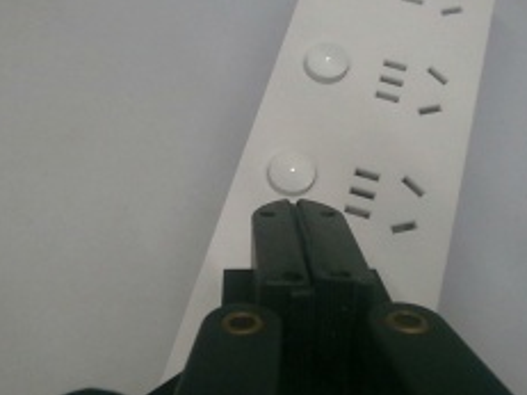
To grasp the round white button at (290, 170), what opening width is needed, in centimetres?

I'd put it at 1.5 cm.

Give me the depth of the round white button at (290, 170). In centimetres, please.

Depth: 15.1 cm.

